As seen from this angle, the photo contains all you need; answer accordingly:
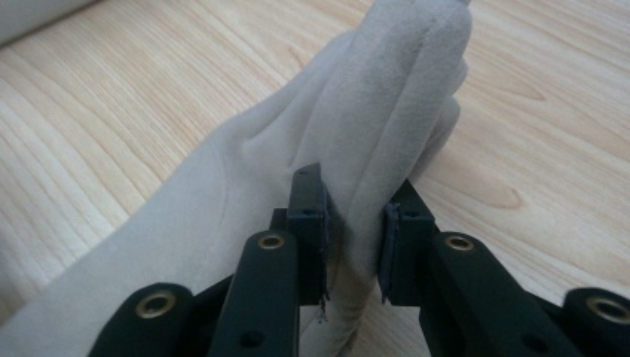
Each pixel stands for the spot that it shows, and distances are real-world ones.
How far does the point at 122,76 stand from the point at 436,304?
0.186 metres

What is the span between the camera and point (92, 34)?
0.622 feet

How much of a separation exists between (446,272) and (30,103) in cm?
20.7

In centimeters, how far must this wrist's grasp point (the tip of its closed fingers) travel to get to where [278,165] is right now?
3.0

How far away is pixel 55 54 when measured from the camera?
182 mm

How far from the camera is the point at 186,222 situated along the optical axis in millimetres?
111

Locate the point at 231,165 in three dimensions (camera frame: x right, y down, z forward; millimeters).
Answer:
(-34, -5, 132)

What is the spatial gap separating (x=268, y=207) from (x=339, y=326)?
0.150ft

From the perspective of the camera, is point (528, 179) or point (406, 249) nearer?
point (406, 249)

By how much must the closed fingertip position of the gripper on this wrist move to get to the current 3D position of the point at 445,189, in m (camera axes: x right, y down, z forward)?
(0.047, -0.002, 0.027)

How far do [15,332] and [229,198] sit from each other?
71 mm

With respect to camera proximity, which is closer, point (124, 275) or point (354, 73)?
point (354, 73)

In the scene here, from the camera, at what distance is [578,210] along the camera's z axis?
13.4 centimetres

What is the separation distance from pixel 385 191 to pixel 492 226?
76mm

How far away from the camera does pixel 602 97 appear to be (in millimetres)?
164

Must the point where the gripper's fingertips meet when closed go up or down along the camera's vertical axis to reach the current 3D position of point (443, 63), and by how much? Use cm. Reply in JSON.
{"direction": "up", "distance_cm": 3.1}

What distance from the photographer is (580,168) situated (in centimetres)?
14.4

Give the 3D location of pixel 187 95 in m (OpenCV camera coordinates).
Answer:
(-0.065, -0.042, 0.166)

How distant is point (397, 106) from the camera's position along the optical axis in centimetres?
7.4

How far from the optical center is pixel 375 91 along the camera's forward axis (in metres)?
0.075

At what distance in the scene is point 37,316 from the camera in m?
0.096

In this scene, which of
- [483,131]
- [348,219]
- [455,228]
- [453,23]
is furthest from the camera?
[483,131]

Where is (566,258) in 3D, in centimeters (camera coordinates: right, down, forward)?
(9.8, 3.1, 12.4)

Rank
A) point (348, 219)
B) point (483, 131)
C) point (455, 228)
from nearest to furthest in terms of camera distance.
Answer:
point (348, 219) → point (455, 228) → point (483, 131)

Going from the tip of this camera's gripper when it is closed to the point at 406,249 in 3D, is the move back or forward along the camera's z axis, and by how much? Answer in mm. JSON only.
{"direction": "back", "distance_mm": 37}

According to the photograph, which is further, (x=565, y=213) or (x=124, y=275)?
(x=565, y=213)

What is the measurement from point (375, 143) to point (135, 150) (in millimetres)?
122
